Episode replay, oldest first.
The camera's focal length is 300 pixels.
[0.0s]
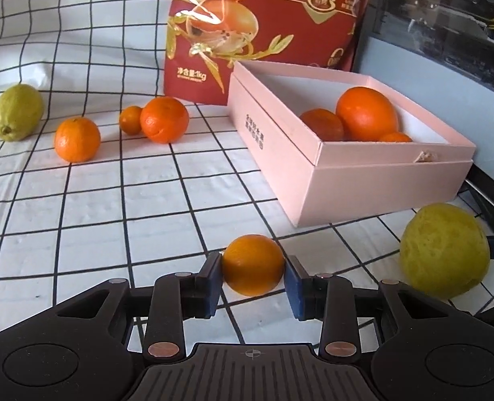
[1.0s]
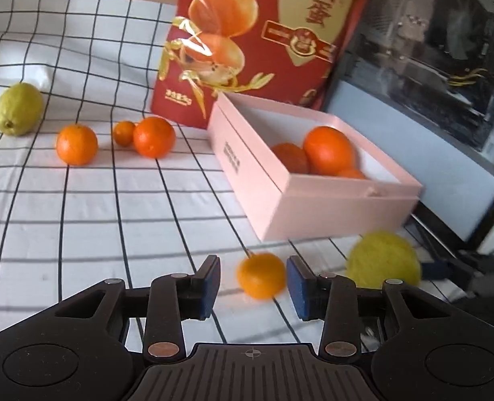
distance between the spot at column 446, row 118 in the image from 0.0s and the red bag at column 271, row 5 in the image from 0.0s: 24 cm
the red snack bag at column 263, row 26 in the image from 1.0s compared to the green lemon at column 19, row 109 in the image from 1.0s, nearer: The green lemon
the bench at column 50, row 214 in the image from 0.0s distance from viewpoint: 18 cm
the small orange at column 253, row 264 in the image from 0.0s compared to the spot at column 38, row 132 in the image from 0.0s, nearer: The small orange at column 253, row 264 in the image from 0.0s
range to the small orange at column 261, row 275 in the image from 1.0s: 20 cm
